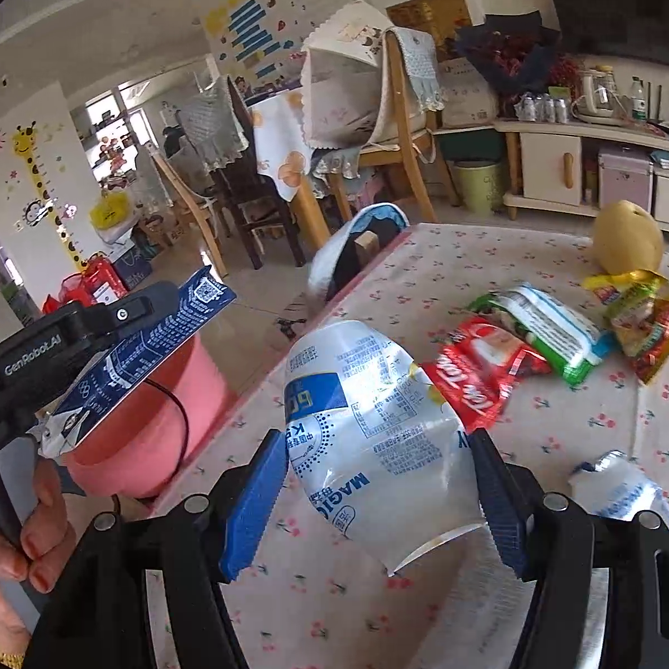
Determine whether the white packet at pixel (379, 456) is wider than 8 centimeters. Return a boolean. false
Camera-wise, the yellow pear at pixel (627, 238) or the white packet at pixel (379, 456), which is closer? the white packet
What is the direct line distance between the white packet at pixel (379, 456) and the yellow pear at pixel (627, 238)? about 29.6 centimeters
